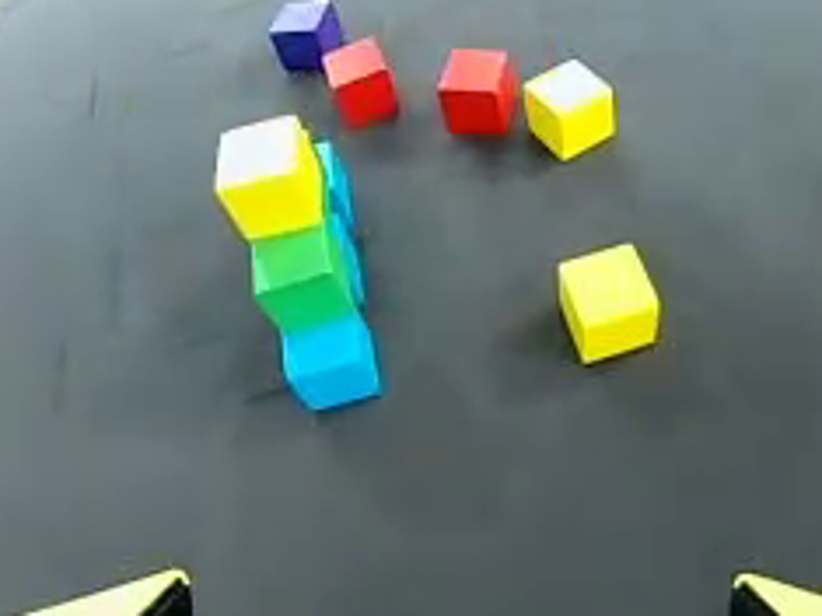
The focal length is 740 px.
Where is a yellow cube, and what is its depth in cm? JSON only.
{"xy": [606, 292], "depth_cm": 27.4}
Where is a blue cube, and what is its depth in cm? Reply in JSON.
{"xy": [334, 355], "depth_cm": 27.6}
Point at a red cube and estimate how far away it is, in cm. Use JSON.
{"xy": [480, 75], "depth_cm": 34.5}
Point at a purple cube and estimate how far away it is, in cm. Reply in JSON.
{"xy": [302, 29], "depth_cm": 38.8}
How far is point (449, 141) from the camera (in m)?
0.365
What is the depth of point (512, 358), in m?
0.298
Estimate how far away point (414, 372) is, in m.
0.303
